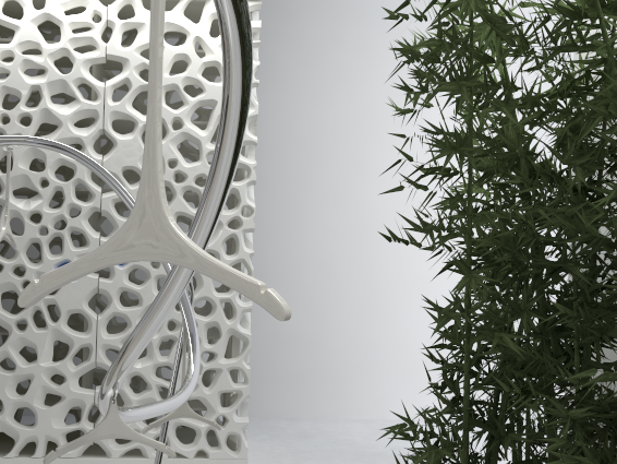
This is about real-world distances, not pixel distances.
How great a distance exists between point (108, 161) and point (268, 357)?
3.01 meters

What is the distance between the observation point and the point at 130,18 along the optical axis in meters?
6.96

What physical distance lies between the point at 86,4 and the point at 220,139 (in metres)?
4.54

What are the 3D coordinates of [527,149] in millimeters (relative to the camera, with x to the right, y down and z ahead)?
(868, -328, 3855)

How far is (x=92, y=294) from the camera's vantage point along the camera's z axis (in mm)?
6230

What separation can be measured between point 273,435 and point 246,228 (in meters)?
2.19

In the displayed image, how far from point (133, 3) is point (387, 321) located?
384 cm

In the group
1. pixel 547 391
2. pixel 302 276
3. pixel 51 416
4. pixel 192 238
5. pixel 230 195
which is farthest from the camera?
pixel 302 276

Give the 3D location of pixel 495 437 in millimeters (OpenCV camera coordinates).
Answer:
(741, 812, 3822)

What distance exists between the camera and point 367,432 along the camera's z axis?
8016mm

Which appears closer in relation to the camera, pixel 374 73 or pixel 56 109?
pixel 56 109

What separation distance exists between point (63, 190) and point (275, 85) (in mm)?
2988

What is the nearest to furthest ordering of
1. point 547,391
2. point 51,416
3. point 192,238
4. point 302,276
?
point 192,238 → point 547,391 → point 51,416 → point 302,276

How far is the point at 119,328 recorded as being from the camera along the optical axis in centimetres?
701

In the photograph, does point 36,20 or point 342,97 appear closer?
point 36,20

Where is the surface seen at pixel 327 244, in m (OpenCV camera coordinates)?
(0.17, 0.11, 8.72)

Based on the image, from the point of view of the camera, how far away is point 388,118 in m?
8.83

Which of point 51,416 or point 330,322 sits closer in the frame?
point 51,416

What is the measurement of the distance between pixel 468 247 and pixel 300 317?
204 inches

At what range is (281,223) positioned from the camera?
8.67 metres

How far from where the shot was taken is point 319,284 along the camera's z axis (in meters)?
8.71

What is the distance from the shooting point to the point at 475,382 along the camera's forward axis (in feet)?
12.4

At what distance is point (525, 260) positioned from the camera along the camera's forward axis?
12.3 ft
